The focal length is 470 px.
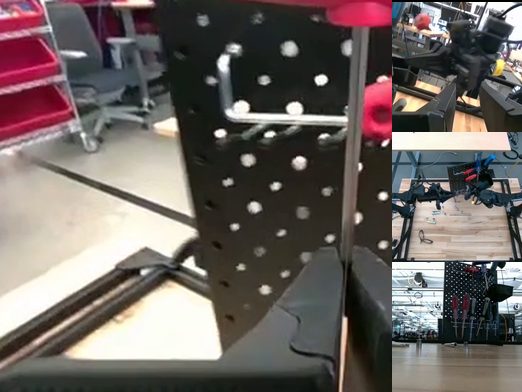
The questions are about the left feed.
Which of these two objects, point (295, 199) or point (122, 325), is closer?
point (295, 199)

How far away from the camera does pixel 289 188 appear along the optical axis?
8.37 inches

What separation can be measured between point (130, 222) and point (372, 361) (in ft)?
8.640

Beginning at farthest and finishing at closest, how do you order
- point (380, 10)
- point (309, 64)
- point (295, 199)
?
point (295, 199), point (309, 64), point (380, 10)

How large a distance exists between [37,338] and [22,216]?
96.12 inches

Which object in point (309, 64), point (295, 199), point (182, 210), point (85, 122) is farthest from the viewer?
point (85, 122)

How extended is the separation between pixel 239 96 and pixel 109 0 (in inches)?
162.71

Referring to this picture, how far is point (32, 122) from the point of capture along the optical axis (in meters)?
3.525

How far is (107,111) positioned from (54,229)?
159.0cm

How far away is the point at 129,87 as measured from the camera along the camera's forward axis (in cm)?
426.2

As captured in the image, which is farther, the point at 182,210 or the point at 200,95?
the point at 182,210

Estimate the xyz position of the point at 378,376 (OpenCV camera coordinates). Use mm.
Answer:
(29, 30, 71)

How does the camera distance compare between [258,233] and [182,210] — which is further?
[182,210]

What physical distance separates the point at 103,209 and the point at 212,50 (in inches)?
106.98

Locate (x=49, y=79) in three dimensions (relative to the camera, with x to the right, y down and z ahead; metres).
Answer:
(-0.994, -0.821, 3.503)

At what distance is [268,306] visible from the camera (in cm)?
25.5

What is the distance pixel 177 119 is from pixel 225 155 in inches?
1.12

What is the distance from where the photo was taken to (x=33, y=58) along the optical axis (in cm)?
344.1

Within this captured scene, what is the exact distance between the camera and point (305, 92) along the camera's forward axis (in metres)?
0.186

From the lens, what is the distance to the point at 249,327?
0.270 m

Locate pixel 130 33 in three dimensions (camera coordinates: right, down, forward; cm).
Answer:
(-52.4, -136.8, 405.1)

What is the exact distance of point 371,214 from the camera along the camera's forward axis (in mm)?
196

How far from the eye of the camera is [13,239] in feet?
8.948
